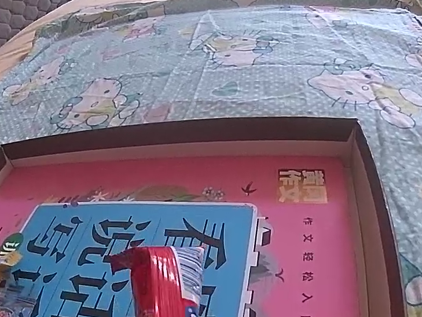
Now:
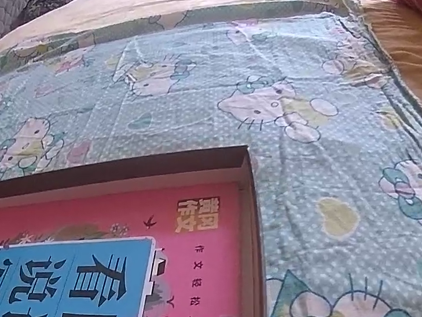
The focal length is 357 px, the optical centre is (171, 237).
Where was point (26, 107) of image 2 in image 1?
[92, 68]
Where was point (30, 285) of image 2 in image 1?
[106, 247]
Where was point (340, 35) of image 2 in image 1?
[418, 31]
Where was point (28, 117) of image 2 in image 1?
[95, 77]
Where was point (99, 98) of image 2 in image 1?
[176, 64]
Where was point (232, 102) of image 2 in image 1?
[322, 81]
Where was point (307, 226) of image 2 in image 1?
[413, 210]
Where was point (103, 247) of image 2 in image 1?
[196, 211]
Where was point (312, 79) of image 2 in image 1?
[397, 69]
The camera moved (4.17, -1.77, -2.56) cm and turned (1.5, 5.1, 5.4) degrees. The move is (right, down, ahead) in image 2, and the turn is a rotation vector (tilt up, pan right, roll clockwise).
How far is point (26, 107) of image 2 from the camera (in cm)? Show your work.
In image 1: (92, 68)
Lens distortion: too large to triangulate
Estimated depth: about 45.1 cm
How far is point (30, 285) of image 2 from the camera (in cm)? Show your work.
In image 1: (106, 247)
Lens distortion: too large to triangulate
Estimated depth: about 23.7 cm
